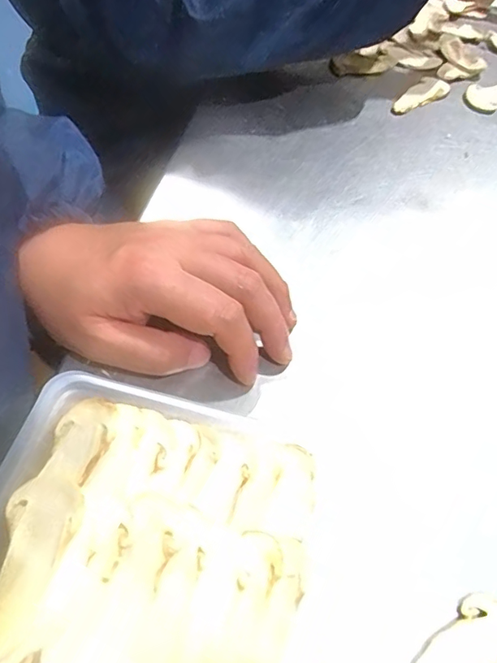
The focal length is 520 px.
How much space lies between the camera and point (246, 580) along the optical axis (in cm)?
21.3

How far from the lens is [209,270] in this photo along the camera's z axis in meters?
0.27

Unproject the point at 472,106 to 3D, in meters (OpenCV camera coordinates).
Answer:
(0.195, -0.197, 0.444)

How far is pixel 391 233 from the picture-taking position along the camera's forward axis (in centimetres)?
36.1

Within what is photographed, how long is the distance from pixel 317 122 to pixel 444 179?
11.1 cm

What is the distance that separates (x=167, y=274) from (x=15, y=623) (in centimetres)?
15.7

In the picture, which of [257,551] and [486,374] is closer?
[257,551]

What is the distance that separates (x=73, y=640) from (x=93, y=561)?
2.8 centimetres

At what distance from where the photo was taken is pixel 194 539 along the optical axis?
21.3 centimetres

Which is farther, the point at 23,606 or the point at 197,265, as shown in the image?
the point at 197,265

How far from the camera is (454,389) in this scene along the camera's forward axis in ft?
1.42

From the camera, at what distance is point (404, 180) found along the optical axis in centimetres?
38.2

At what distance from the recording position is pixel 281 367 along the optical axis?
11.48 inches

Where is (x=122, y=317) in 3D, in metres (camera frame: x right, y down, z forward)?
(-0.064, -0.007, 0.262)

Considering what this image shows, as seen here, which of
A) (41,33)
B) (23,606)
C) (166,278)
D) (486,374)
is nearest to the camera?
(23,606)

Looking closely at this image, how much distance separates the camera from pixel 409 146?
0.40 metres

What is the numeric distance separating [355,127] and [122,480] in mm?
326

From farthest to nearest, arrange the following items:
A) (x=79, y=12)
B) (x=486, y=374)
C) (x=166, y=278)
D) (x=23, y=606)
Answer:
(x=486, y=374)
(x=79, y=12)
(x=166, y=278)
(x=23, y=606)

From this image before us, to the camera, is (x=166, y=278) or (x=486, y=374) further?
(x=486, y=374)

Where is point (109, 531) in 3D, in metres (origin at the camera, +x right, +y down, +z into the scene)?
(-0.057, 0.082, 0.217)

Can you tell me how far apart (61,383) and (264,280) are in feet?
0.38

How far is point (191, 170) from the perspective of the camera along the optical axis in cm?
37.5

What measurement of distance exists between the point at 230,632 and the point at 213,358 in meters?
0.13
